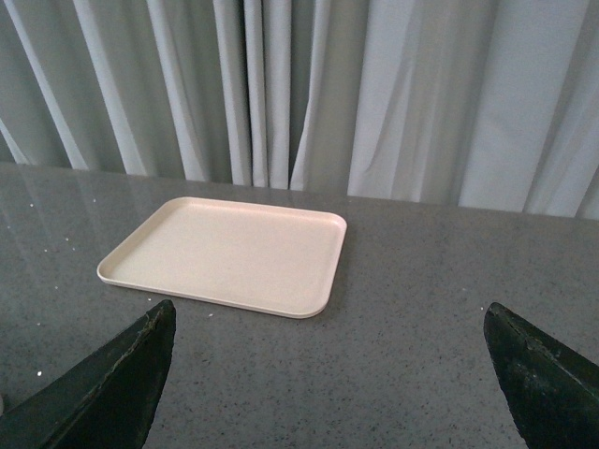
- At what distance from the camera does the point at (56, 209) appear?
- 640 mm.
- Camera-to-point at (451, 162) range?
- 616 mm.
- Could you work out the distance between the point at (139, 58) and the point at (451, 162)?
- 565 mm.
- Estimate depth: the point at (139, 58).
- 647 mm.
